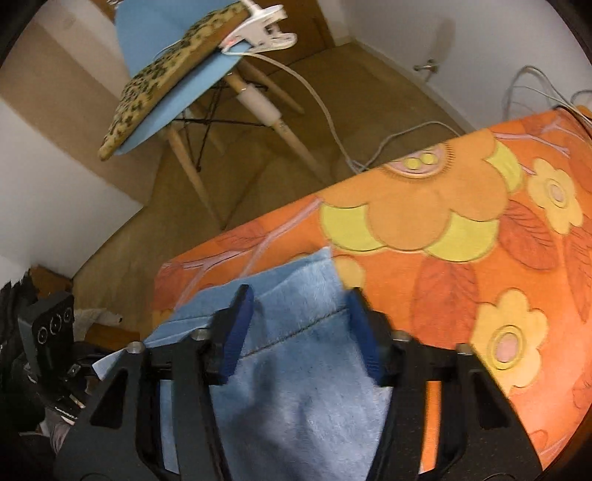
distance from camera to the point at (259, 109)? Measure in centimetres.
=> About 43.0 cm.
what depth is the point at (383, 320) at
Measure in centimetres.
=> About 8.7 cm.
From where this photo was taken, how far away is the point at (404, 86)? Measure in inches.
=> About 25.6 in.
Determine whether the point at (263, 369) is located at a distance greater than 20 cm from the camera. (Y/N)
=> N.
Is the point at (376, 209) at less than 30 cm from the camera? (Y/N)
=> Y.
